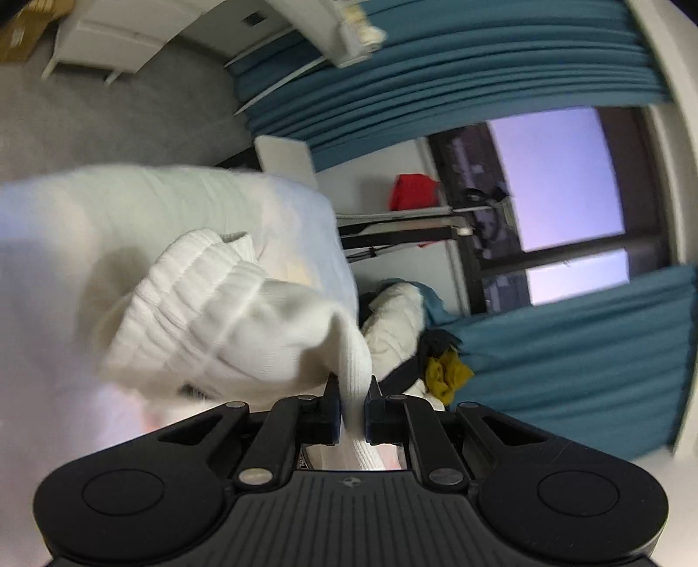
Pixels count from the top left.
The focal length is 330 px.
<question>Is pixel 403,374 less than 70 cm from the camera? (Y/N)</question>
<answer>N</answer>
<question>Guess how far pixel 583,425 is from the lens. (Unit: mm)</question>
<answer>approx. 1702 mm</answer>
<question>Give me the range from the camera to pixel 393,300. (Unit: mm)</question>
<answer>approx. 1428 mm</answer>
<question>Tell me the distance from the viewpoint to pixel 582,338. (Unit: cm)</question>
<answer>approx. 152.9 cm</answer>
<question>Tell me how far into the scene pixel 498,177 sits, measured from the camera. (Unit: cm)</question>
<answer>approx. 171.0 cm</answer>
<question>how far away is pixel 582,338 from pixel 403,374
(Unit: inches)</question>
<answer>approx. 44.2 in</answer>
